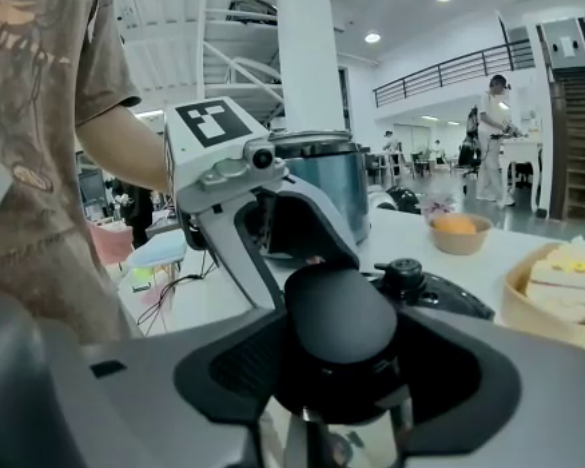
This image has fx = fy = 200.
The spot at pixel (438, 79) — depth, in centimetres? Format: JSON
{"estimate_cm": 389.8}
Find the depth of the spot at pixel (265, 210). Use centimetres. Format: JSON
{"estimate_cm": 18.8}
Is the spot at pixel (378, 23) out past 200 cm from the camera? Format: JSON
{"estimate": true}
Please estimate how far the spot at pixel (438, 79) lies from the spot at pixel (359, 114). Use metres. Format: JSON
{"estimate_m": 2.821}
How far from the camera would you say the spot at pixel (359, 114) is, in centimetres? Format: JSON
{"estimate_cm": 572.9}
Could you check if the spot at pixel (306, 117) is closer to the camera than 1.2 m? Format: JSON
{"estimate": true}
